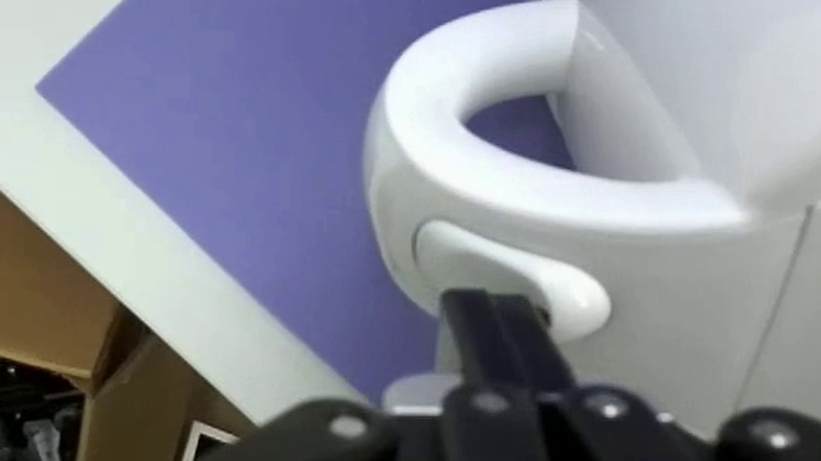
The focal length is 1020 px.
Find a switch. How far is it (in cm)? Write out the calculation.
Pixel: (522, 273)
Edges: (413, 251), (608, 319)
Size in the image = sqrt((608 - 413)^2 + (319 - 251)^2) = 207 px
Real size ≈ 3.8 cm
Depth = focal length * real size / size in the image = 1020 * 3.8 / 207 = 18.7 cm
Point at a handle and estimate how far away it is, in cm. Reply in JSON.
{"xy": [415, 112], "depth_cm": 21.3}
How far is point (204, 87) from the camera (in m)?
0.35
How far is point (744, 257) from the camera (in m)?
0.17
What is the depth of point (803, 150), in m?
0.16
